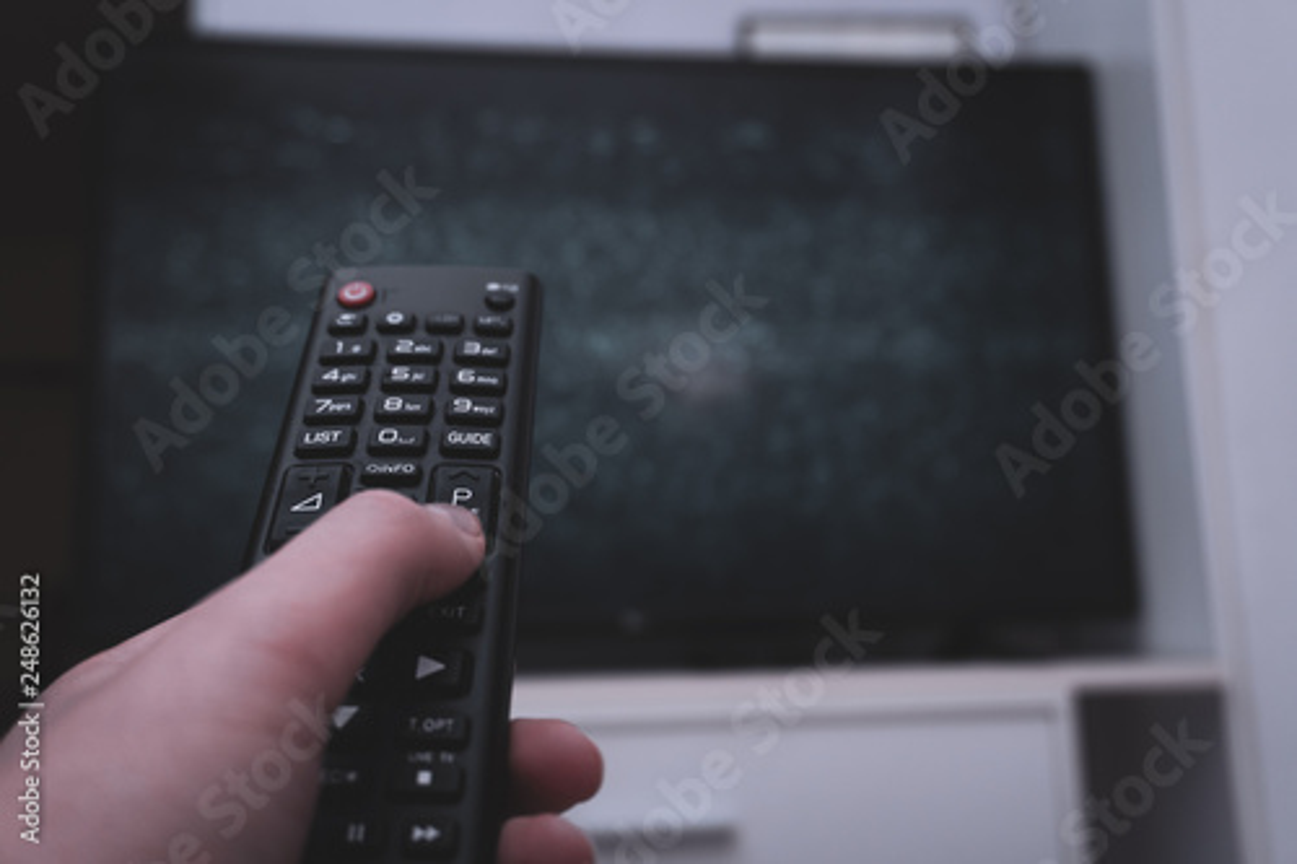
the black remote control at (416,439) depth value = 23.0 cm
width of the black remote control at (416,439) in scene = 4.7 cm
